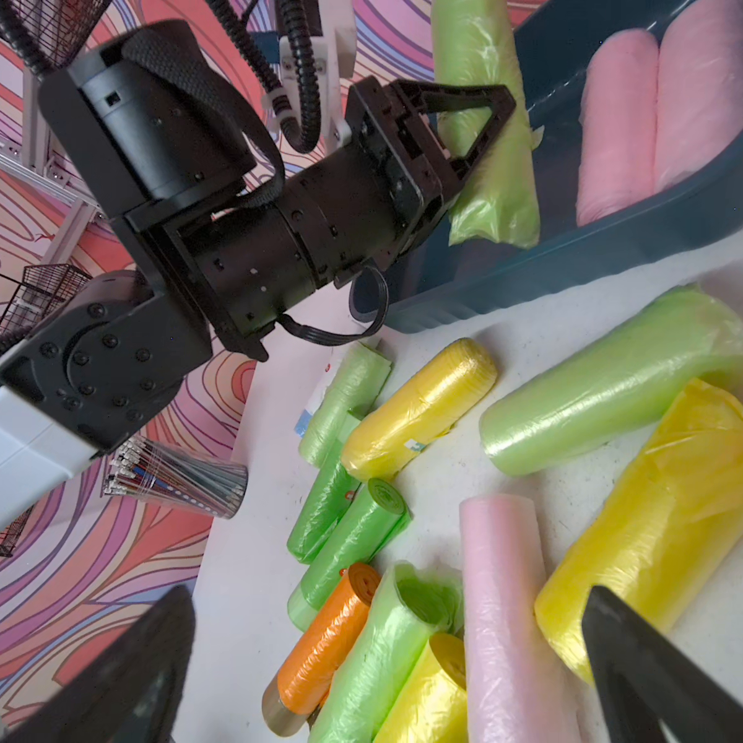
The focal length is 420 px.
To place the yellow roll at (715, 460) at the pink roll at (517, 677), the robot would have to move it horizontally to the left in the image.
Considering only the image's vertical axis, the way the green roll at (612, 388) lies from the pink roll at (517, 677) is up.
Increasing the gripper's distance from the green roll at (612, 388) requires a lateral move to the left.
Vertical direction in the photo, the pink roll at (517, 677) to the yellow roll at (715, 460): up.
